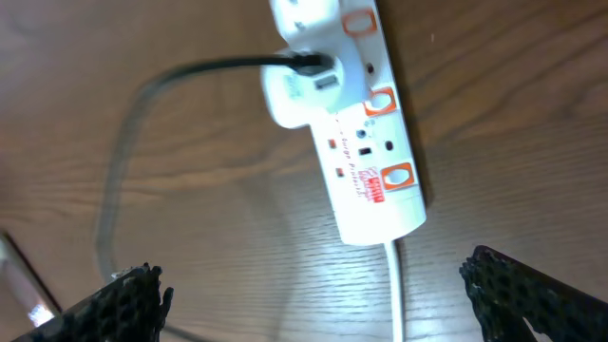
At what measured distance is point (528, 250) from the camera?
0.22m

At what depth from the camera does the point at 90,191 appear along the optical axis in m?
0.39

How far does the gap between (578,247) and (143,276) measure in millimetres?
263

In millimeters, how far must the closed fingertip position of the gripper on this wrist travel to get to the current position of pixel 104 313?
51

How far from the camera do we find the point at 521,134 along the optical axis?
206 mm

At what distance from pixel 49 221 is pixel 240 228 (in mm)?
322

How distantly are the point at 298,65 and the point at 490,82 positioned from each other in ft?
0.46

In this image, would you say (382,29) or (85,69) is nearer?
(382,29)

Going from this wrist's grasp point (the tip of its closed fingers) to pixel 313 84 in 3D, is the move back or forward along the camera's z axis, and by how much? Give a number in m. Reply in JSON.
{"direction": "forward", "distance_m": 0.094}

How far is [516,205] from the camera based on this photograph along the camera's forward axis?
0.707 ft

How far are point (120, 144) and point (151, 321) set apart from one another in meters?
0.31

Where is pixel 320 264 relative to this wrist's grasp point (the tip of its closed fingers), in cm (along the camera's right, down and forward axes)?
(1.8, 5.3, 18.9)

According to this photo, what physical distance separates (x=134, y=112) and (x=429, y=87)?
0.29 metres

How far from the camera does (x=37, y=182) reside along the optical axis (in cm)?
42.5

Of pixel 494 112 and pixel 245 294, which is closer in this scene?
pixel 494 112

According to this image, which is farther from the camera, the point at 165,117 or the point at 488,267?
the point at 165,117

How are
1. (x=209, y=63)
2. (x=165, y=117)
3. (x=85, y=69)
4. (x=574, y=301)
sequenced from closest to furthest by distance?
1. (x=574, y=301)
2. (x=209, y=63)
3. (x=165, y=117)
4. (x=85, y=69)

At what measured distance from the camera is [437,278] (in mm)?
246

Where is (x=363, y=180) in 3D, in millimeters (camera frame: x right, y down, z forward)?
(45, 8, 224)

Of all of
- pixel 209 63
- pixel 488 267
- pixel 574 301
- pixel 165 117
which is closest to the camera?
pixel 574 301

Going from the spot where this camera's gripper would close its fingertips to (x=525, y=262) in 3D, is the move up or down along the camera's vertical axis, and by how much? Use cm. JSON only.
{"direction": "down", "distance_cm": 3.3}

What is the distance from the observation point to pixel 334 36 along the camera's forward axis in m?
0.19

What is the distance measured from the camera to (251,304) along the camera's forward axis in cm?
32.6

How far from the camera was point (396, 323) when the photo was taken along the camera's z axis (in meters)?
0.26

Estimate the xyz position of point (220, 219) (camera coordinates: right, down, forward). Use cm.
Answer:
(-8.2, 5.2, 31.6)

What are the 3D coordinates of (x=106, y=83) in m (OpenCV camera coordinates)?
(-0.213, -0.095, 0.335)

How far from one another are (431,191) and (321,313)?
0.519 feet
